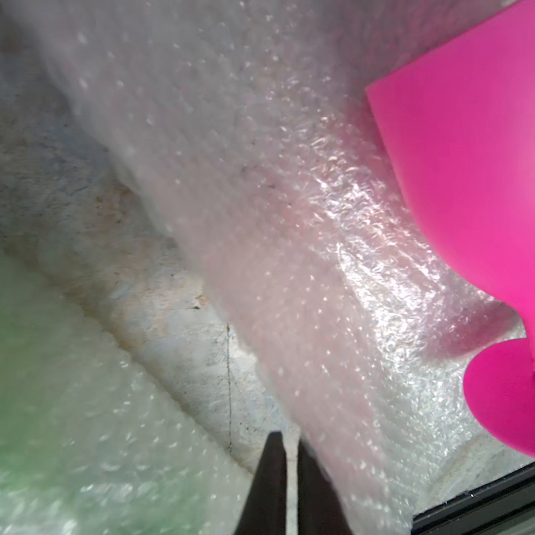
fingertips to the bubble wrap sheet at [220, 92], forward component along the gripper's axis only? The bubble wrap sheet at [220, 92]: 0.080 metres.
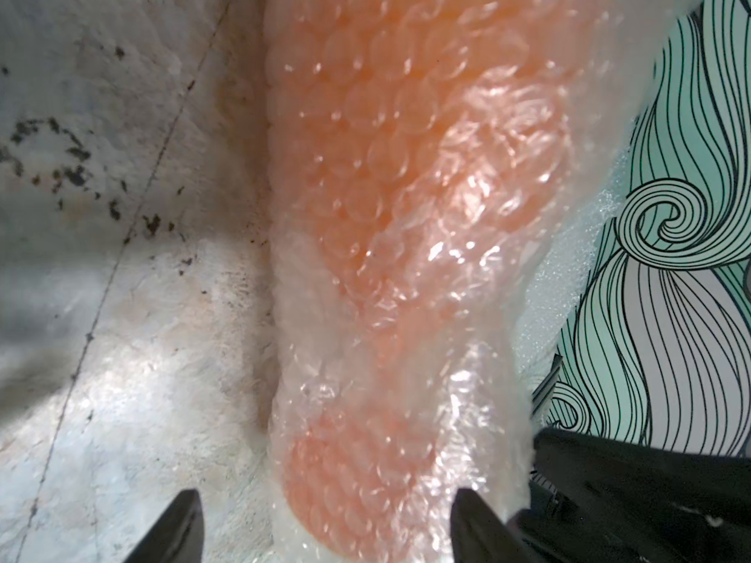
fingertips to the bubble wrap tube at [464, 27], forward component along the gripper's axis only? The bubble wrap tube at [464, 27]: 0.034 metres.
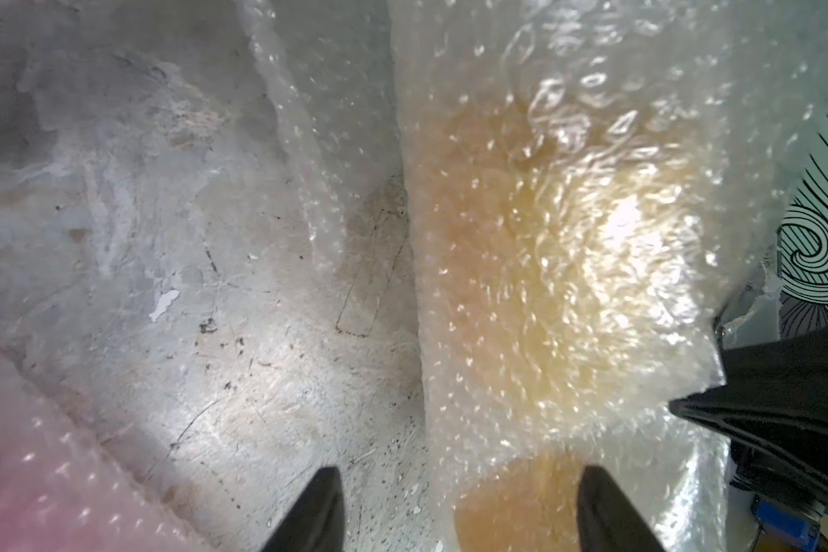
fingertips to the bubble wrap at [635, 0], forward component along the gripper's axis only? The bubble wrap at [635, 0]: 0.039 metres.
